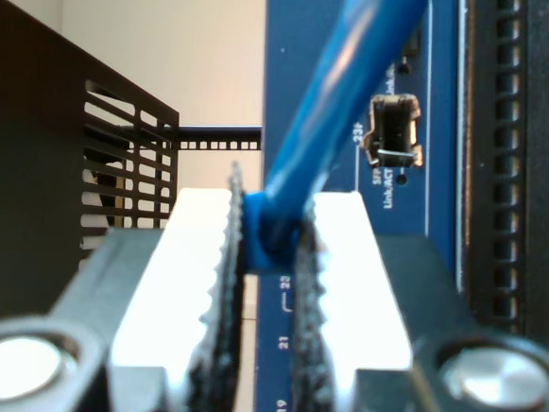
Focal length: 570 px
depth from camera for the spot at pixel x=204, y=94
That's 2113 millimeters.
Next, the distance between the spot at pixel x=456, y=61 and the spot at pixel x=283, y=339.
~77 millimeters
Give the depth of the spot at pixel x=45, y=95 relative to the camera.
Looks like 346 millimeters.
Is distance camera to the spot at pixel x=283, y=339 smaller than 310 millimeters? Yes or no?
yes
